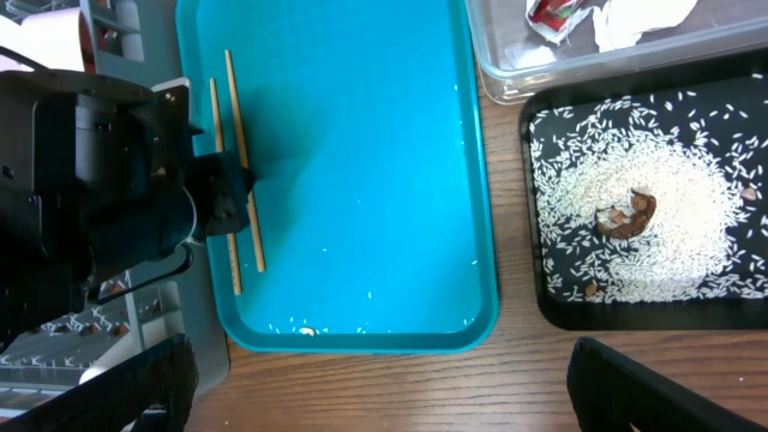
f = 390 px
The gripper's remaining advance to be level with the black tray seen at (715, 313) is 16.8cm.
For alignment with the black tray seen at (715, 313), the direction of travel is right.
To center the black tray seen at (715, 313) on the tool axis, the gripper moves 25.6cm to the right and 12.1cm down.
